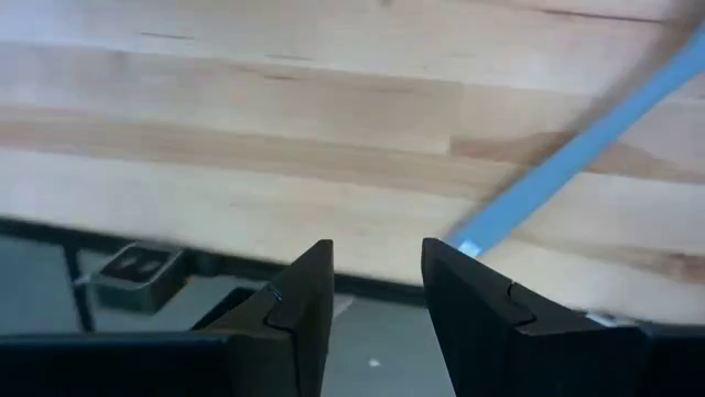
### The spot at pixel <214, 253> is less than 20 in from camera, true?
Yes.

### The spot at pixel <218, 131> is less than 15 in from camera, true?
Yes.

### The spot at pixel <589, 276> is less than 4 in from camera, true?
No.

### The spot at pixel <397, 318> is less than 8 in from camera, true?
No.

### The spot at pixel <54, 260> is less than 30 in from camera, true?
Yes.

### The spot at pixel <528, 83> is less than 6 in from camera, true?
No.

